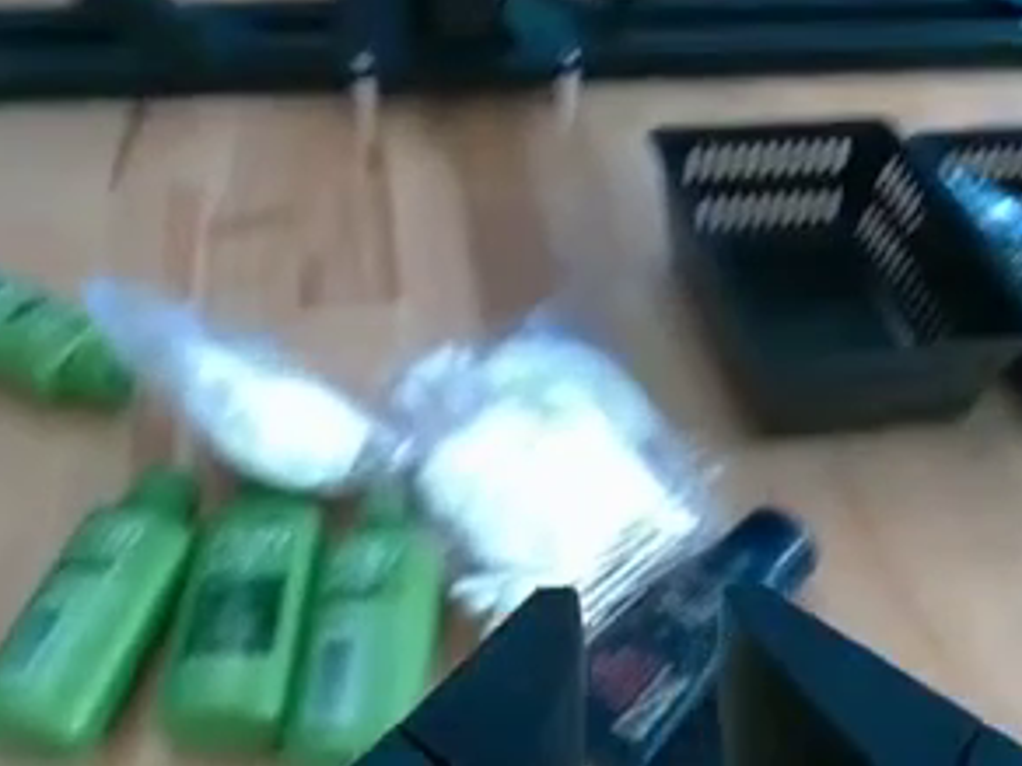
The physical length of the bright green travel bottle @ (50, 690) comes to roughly 9.9 cm.
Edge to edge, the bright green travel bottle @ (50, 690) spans 3.7 cm.
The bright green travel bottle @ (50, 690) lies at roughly 31.2 cm from the camera.
